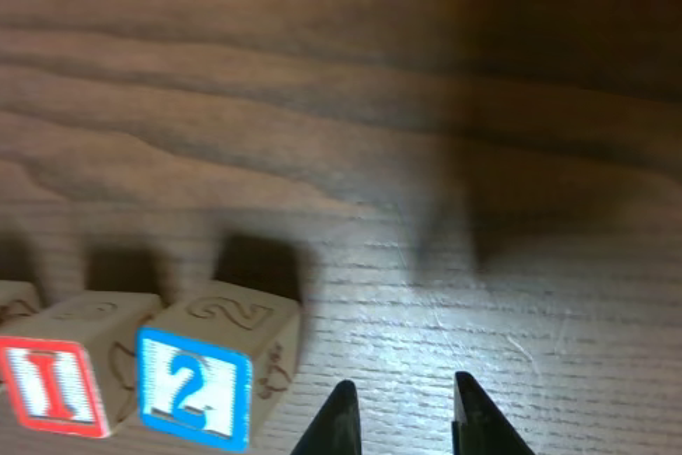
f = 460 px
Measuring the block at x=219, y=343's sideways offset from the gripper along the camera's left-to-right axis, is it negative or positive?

negative

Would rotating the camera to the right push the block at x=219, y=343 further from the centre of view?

yes

